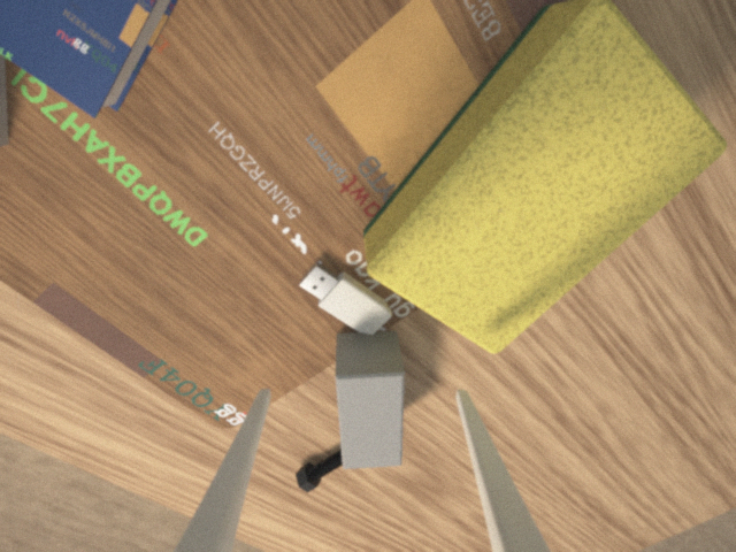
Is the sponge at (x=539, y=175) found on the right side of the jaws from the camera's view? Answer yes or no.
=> yes
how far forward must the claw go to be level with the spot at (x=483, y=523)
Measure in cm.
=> 5.6 centimeters
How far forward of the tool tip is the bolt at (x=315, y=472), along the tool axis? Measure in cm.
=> 4.3 centimeters
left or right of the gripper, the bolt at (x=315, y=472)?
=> left
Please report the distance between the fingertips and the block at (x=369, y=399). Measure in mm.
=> 34 millimeters
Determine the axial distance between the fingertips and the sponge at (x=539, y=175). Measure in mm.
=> 19 millimeters
